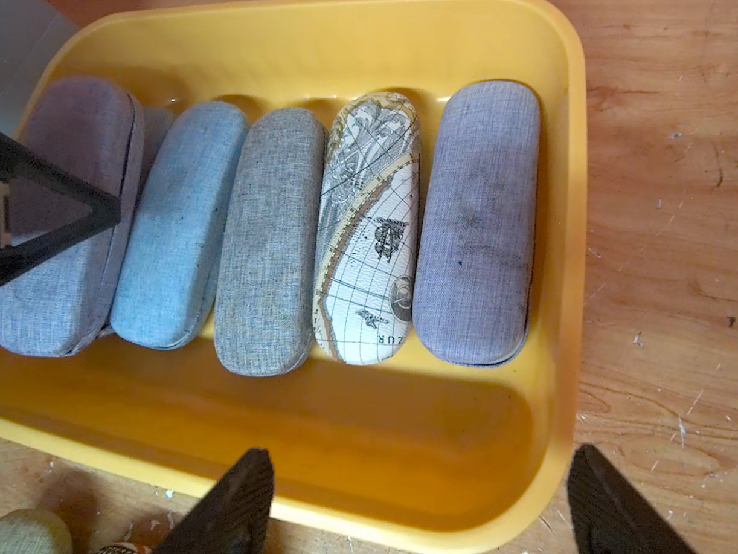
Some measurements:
The forward offset of the grey case at pixel 476,248 from the gripper's fingertips along the gripper's axis is 127 millimeters.
The forward distance from the fingertips along the approach axis to the yellow tray at pixel 420,451 is 88 millimeters.
The TCP must translate sideways to align with the grey case at pixel 476,248, by 26 millimeters to the right.
